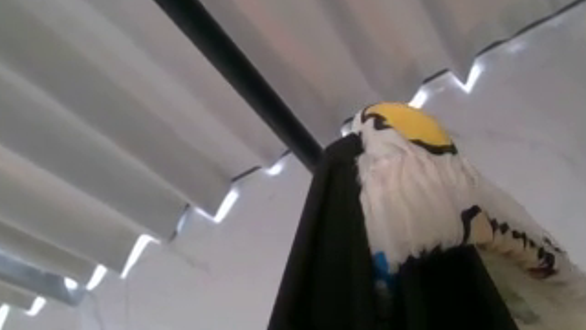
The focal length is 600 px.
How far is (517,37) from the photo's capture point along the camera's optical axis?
4.779ft

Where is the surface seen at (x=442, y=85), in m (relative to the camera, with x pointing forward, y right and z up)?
(1.487, 0.374, 0.200)

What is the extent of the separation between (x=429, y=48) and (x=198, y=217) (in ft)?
2.501

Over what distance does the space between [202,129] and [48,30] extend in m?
0.444

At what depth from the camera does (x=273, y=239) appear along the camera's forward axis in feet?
4.964

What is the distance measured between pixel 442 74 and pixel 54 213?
3.385ft

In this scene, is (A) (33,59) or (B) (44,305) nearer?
(A) (33,59)

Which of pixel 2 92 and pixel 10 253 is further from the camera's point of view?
pixel 10 253

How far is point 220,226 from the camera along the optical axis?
5.288 feet

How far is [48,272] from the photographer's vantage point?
168.2cm

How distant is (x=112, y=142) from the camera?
138.3 centimetres

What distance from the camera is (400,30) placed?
53.52 inches

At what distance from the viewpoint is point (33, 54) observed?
3.767 ft

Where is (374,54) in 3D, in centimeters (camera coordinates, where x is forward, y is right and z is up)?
(138.8, 18.9, 25.8)

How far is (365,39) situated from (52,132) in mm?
717

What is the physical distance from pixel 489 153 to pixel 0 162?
1090 millimetres

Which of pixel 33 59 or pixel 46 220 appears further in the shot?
pixel 46 220

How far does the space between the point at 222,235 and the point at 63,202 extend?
40.5 centimetres

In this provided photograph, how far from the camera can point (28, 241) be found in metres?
1.557

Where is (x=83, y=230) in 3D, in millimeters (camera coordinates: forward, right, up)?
(1587, -552, -171)

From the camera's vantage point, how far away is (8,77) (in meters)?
1.175
